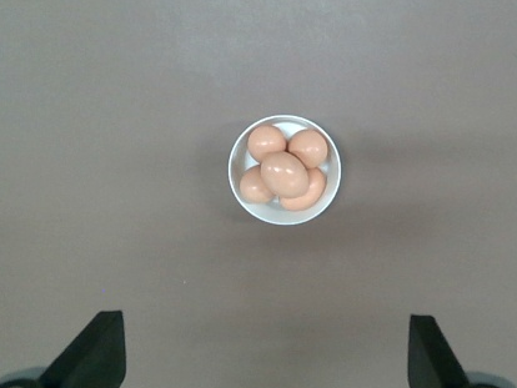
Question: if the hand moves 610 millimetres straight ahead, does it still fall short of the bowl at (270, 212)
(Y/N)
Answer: N.

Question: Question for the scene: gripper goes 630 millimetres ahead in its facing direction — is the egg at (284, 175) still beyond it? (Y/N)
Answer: N.

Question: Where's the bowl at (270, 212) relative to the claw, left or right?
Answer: Left.

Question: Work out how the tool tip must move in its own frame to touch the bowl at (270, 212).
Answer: Left: 21 millimetres, down: 51 millimetres, forward: 358 millimetres.

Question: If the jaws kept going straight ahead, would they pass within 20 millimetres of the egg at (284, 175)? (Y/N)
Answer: Y.

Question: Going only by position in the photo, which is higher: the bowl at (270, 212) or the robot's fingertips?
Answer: The bowl at (270, 212).

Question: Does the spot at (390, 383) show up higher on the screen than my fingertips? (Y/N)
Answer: N.

